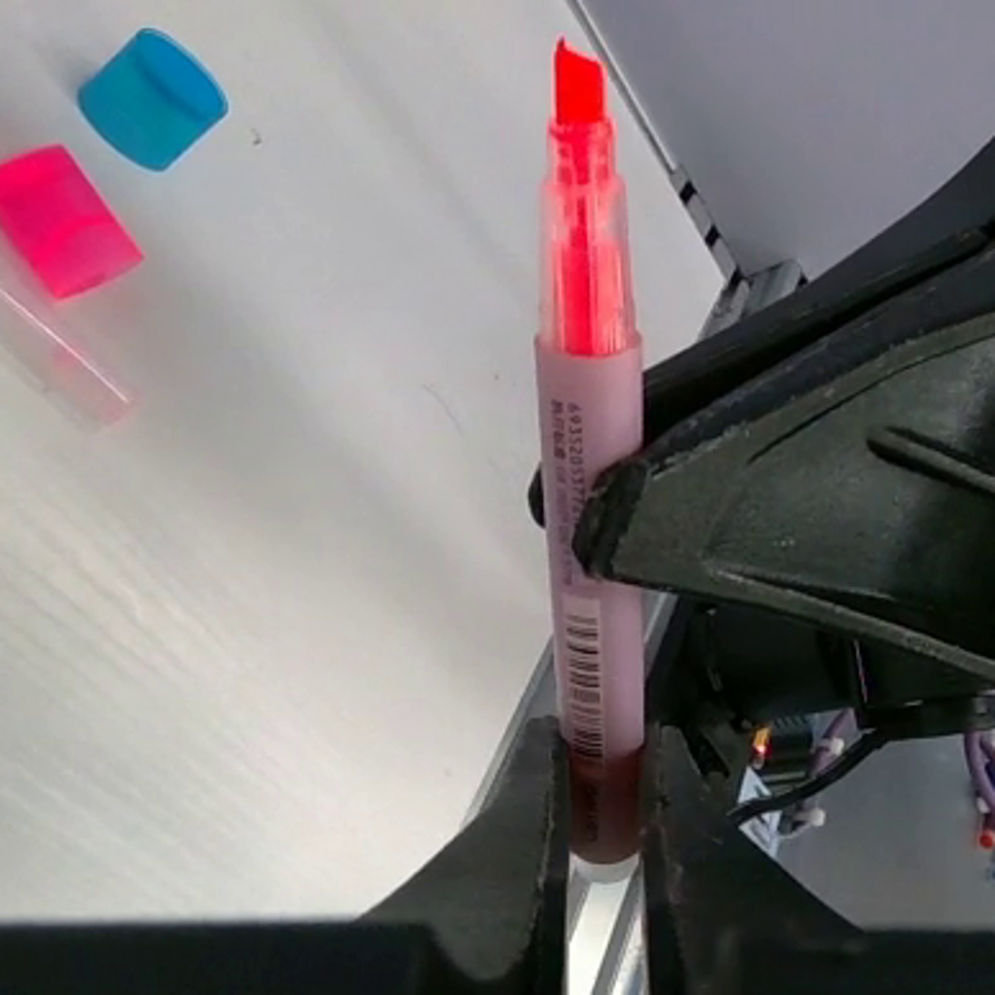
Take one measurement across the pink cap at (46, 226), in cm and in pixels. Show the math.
Actual size ≈ 2.5 cm
Opposite edges: (13, 252), (95, 191)
Apparent size = √((95 - 13)² + (252 - 191)²) = 102 px
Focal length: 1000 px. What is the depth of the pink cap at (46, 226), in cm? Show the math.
Distance from the camera = focal length · actual size / apparent size = 1000 · 2.5 / 102 = 24.5 cm
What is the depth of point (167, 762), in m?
0.248
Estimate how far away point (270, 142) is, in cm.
31.4
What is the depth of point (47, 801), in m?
0.224
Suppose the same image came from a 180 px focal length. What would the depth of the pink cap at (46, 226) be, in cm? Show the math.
Distance from the camera = focal length · actual size / apparent size = 180 · 2.5 / 102 = 4.4 cm
